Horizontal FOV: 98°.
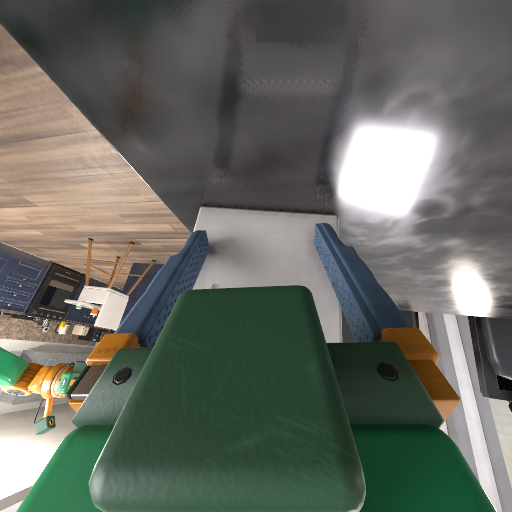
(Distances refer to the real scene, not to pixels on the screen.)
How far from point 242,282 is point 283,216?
2.59 inches

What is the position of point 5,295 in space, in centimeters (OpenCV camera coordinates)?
(-364.6, 57.5, 319.5)

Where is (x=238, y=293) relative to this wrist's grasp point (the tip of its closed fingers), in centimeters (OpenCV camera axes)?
(-0.7, 2.3, -11.9)

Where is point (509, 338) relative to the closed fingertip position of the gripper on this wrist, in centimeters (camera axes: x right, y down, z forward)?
(74.2, 25.7, 47.8)

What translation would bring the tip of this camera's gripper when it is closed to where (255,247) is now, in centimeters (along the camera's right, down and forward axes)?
(-0.4, 0.8, 0.5)

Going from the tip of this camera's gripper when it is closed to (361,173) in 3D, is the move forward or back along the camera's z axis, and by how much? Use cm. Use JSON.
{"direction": "back", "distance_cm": 2.7}

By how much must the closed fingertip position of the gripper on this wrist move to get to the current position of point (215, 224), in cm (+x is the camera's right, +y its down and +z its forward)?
(-3.7, -1.2, 1.7)

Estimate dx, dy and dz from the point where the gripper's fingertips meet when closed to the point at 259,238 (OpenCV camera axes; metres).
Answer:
(-0.001, 0.001, 0.008)

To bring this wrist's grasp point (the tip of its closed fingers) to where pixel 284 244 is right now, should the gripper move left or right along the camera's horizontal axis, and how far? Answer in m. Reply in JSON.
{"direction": "right", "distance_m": 0.019}

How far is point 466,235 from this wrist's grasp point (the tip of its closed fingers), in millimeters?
175

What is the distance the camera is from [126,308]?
2.96m

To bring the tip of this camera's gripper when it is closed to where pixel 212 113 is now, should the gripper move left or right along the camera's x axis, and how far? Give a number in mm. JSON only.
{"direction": "left", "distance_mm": 27}

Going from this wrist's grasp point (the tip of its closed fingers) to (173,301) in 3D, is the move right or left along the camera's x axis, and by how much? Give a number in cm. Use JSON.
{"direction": "left", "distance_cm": 4.3}

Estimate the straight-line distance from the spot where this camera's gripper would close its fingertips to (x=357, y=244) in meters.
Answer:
0.11

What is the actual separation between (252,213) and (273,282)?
0.06 m

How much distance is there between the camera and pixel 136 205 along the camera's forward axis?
1.85m

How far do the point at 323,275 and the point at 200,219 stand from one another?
0.362 feet

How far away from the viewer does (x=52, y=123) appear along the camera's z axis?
121.4cm

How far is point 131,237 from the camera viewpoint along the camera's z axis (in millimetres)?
2458

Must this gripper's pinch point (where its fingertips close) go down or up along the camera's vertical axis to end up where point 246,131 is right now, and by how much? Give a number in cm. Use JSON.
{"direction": "up", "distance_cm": 5.6}
